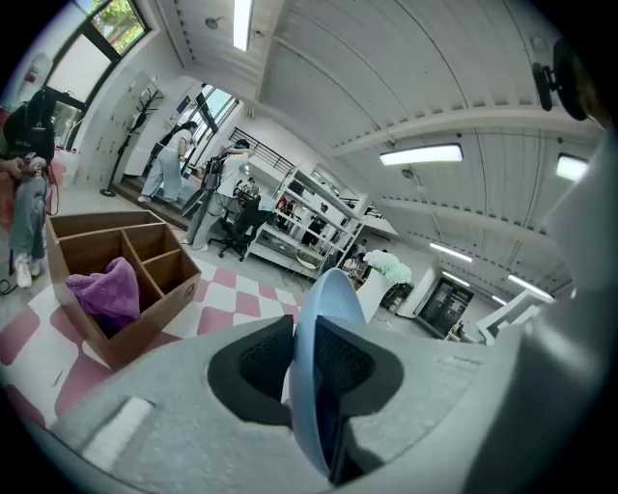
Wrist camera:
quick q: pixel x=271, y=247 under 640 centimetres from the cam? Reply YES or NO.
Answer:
YES
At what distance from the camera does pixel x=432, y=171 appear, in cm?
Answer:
approximately 172.0 centimetres
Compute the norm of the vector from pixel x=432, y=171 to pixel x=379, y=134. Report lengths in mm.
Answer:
approximately 1010 millimetres
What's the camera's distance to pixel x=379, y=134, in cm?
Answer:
approximately 169.8 centimetres
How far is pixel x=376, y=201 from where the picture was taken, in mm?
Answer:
approximately 3625 millimetres
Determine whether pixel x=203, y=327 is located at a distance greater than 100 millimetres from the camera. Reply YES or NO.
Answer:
YES
